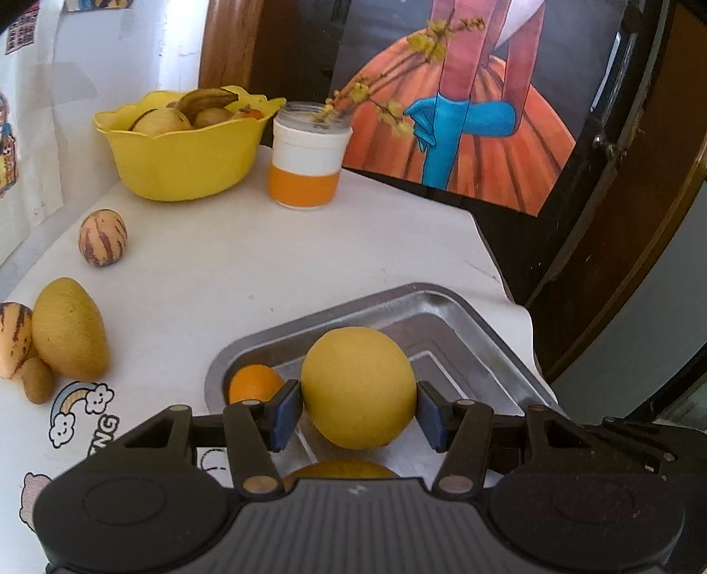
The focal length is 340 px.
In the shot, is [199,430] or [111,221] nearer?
[199,430]

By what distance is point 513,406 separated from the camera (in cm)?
20.9

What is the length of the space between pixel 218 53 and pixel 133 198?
0.739 feet

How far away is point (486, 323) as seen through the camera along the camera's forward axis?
0.806 ft

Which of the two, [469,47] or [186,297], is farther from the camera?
[469,47]

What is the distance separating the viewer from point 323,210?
1.198 ft

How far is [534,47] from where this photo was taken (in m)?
0.487

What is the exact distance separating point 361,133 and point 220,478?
2.157 feet

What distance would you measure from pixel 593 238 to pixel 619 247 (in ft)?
0.338

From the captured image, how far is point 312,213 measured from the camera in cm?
35.5

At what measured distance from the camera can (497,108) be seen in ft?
1.946

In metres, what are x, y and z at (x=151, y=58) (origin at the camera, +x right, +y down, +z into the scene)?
(-0.274, -0.317, 0.311)

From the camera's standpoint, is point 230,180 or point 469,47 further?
point 469,47

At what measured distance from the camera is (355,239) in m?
0.337

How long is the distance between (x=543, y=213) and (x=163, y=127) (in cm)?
86.6

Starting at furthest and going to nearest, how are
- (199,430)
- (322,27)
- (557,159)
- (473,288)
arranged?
(557,159)
(322,27)
(473,288)
(199,430)

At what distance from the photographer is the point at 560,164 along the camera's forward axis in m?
0.675

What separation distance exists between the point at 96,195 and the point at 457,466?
16.94 inches

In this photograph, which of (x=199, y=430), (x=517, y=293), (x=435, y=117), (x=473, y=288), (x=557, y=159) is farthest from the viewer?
(x=517, y=293)

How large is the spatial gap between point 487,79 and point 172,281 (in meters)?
0.675

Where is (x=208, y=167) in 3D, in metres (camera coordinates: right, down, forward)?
(-0.140, -0.117, 0.288)

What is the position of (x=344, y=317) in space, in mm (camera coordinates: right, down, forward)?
(-6, 21, 229)

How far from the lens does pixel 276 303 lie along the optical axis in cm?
24.9
